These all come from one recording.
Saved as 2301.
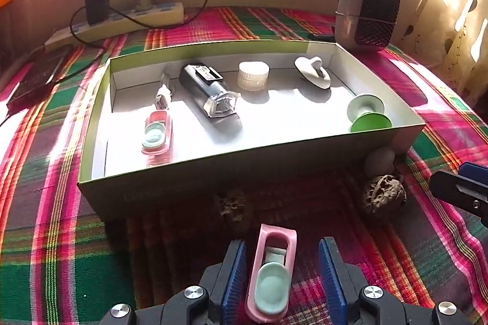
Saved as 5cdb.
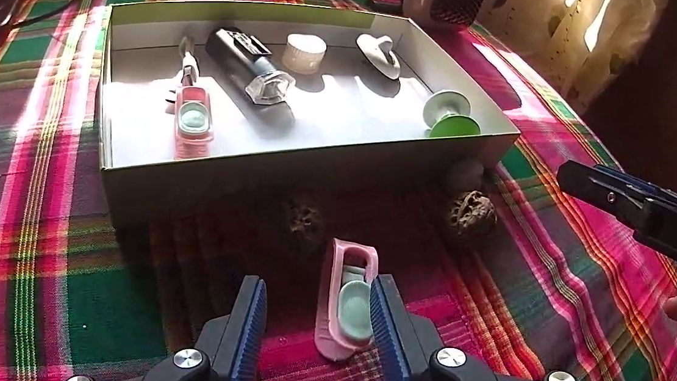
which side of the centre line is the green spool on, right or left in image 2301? right
